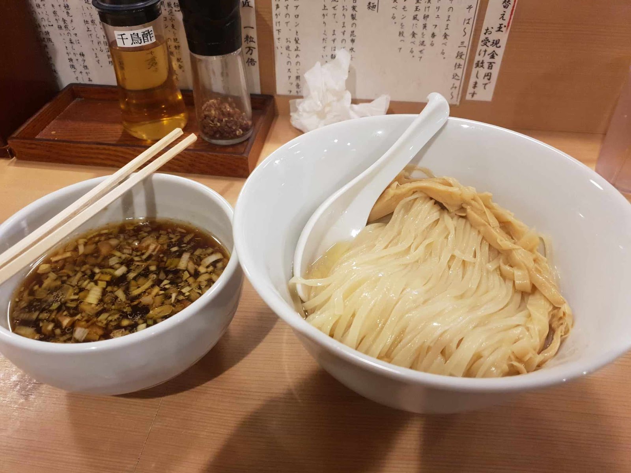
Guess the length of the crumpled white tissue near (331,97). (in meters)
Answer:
0.088 m
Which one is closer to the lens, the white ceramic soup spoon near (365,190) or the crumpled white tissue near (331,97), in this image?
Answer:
The white ceramic soup spoon
